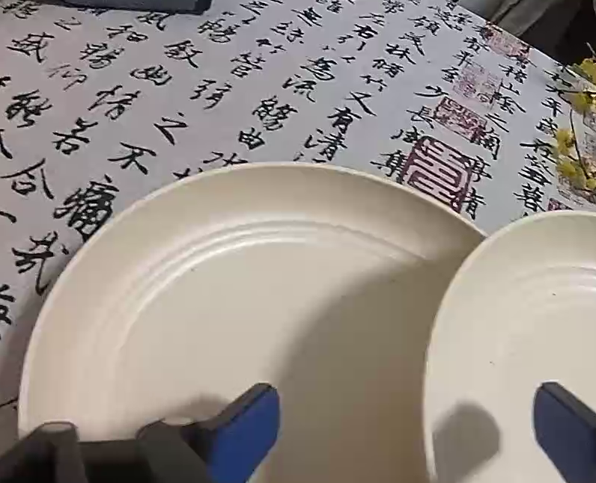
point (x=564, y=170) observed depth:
33 cm
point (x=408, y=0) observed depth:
43 cm
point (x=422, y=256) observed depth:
24 cm
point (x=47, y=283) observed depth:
20 cm
